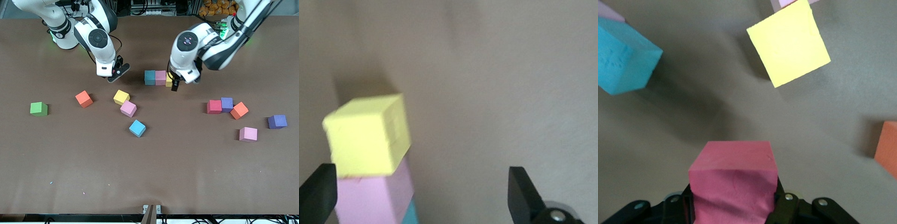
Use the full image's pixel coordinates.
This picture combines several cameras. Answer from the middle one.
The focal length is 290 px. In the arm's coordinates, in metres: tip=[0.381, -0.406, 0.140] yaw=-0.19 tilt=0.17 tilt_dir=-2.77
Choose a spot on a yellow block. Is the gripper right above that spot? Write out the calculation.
Yellow block: pixel (368, 134)
Where the gripper would land: (451, 105)
Gap right in the picture ≈ -0.069 m
Gap up in the picture ≈ -0.010 m
Picture right, in the arm's axes = (cos(yaw), sin(yaw)) = (cos(-0.19), sin(-0.19)) = (0.982, -0.189)
Picture up, in the arm's axes = (-sin(yaw), cos(yaw)) = (0.189, 0.982)
Move = gap right · picture right + gap up · picture up = -0.069 · (0.982, -0.189) + (-0.010) · (0.189, 0.982) = (-0.070, 0.003) m
Target = tip + move = (0.381, -0.406) + (-0.070, 0.003) = (0.311, -0.403) m
Distance to move = √((-0.070)² + 0.003²) = 0.070 m
Lined up (within 0.02 m)? 0.070 ≥ 0.02, so no
